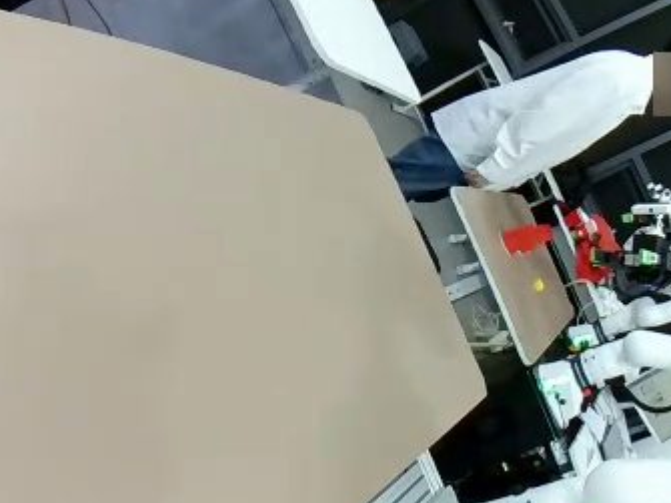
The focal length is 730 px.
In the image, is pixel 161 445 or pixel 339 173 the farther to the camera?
pixel 339 173

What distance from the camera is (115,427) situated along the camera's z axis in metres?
0.53

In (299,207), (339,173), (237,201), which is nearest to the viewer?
(237,201)

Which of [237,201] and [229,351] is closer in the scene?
[229,351]

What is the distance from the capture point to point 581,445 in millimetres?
2540

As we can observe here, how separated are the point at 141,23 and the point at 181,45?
0.23m

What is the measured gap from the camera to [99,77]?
2.328ft

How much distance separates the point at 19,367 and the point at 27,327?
0.111 ft

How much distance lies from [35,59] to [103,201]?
15.6 cm

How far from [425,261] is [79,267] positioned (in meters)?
0.83

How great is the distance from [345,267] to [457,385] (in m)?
0.33

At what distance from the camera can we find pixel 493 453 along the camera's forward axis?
2.35 metres

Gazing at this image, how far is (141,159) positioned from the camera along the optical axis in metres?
0.71

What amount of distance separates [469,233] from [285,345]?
5.367 ft

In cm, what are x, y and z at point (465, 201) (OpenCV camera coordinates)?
(43.9, -17.4, 243.8)

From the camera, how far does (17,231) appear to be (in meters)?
0.53

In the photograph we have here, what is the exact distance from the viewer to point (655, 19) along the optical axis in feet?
13.26

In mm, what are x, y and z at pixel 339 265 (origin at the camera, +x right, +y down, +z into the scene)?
(5, 19, 995)

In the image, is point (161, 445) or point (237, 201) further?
point (237, 201)

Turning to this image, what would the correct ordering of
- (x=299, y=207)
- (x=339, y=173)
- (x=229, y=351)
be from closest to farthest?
1. (x=229, y=351)
2. (x=299, y=207)
3. (x=339, y=173)

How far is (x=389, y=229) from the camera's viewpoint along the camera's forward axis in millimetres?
1219

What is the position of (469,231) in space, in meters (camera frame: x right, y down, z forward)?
(0.436, -0.070, 2.347)

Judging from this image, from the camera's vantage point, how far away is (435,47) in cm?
464.6
